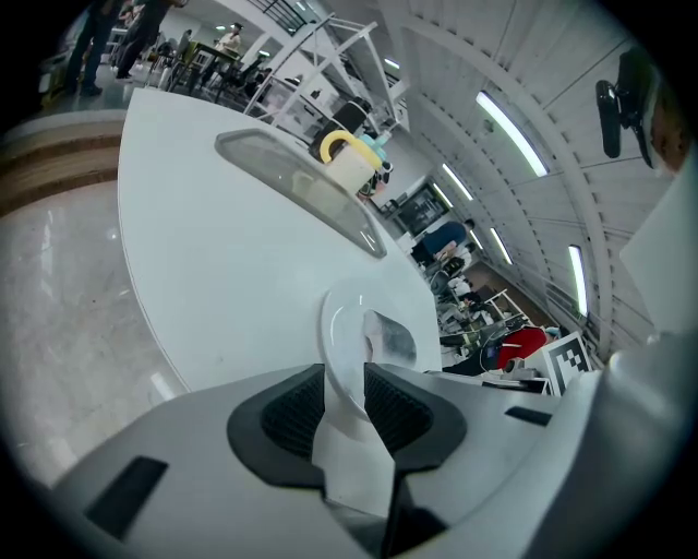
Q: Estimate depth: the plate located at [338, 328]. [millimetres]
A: 135 mm
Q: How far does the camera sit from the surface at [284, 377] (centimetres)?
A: 8.2 cm
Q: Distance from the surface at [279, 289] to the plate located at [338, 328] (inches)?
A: 2.2 in
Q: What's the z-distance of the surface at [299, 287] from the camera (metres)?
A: 0.139 m
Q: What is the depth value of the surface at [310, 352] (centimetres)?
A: 11.1 cm
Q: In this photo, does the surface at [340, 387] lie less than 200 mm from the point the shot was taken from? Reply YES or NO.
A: YES
